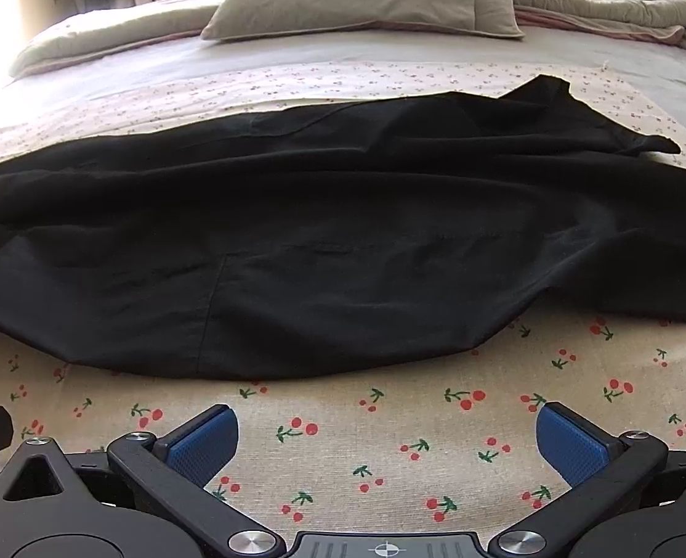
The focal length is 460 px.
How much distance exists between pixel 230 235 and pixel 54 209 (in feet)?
0.621

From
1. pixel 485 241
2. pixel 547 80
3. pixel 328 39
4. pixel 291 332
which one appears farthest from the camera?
pixel 328 39

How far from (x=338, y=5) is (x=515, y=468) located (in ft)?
3.021

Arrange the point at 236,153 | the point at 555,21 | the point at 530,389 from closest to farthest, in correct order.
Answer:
the point at 530,389 → the point at 236,153 → the point at 555,21

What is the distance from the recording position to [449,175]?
1.147 ft

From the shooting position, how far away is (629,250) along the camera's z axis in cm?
24.9

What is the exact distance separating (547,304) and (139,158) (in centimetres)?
37.2

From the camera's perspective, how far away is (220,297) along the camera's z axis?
26.2 centimetres

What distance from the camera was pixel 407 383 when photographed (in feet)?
0.715

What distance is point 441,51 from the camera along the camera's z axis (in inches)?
27.92

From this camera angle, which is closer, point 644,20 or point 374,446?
point 374,446

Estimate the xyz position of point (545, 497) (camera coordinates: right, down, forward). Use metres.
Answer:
(0.084, 0.092, 0.165)

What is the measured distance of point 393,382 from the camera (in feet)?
0.718

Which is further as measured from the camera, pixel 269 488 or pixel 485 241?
pixel 485 241

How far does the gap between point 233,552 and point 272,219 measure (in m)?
0.285

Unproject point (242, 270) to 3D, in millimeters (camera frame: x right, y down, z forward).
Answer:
(-62, -6, 281)

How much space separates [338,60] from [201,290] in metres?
0.539

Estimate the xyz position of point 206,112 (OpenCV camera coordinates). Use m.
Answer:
(-0.172, -0.206, 0.531)

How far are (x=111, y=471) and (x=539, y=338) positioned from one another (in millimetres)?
214

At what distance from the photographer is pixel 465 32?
80.5 cm

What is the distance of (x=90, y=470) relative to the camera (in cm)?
7.8

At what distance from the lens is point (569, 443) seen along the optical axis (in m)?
0.101

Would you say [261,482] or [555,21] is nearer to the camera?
[261,482]
